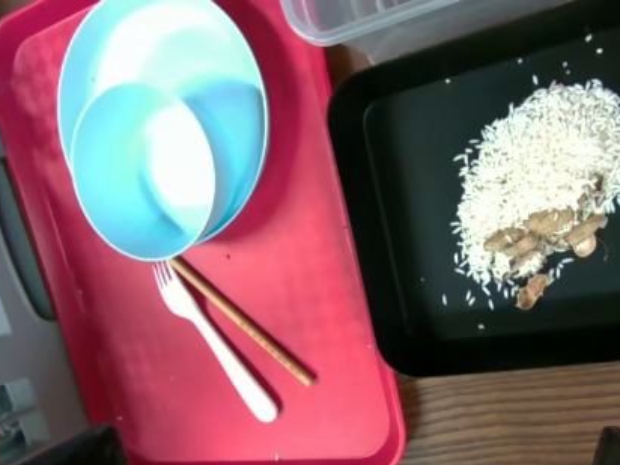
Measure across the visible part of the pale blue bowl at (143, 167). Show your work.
Real size ~ 12.1 cm
Edges: (129, 85), (158, 258)
Size in the image = sqrt((158 - 129)**2 + (258 - 85)**2) = 175 px
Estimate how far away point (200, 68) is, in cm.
34.3
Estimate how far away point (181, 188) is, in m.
0.374
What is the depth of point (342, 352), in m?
0.360
